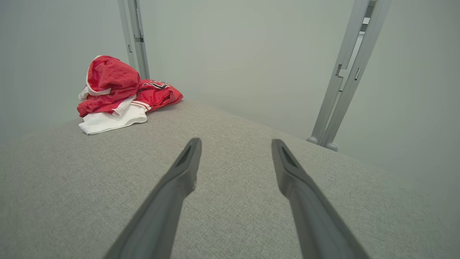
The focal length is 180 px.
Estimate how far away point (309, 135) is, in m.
0.674
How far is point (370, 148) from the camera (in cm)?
57.0
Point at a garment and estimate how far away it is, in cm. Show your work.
Location: (107, 94)
Edge pixels: (101, 111), (120, 61)
Apparent size = √((120 − 101)² + (111 − 61)²) = 53 px
Actual size ≈ 12.2 cm
Depth = focal length × actual size ÷ apparent size = 180 × 12.2 ÷ 53 = 41.4 cm
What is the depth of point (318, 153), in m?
0.351
